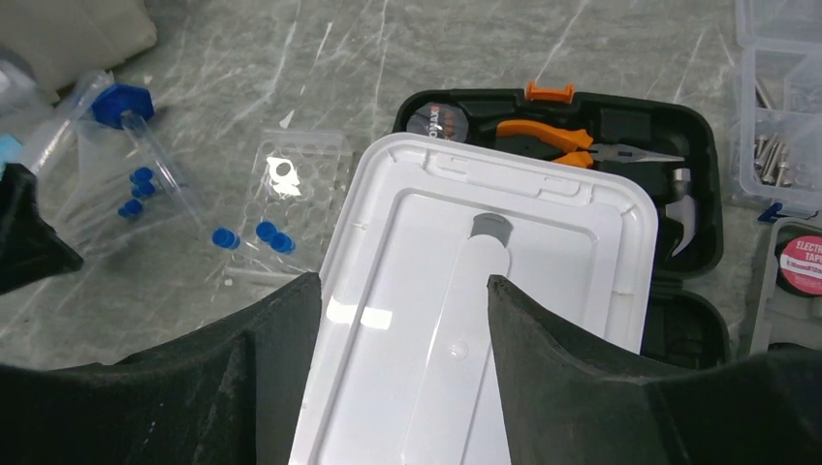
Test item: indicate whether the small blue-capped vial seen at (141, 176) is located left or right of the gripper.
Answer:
left
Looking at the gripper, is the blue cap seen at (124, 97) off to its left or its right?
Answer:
left
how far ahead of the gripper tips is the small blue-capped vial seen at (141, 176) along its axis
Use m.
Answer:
0.200
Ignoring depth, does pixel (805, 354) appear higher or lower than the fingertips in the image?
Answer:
lower
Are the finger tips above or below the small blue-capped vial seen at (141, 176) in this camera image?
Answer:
below
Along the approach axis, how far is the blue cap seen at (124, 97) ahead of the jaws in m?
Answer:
0.269
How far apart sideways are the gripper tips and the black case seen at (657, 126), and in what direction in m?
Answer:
right by 0.200
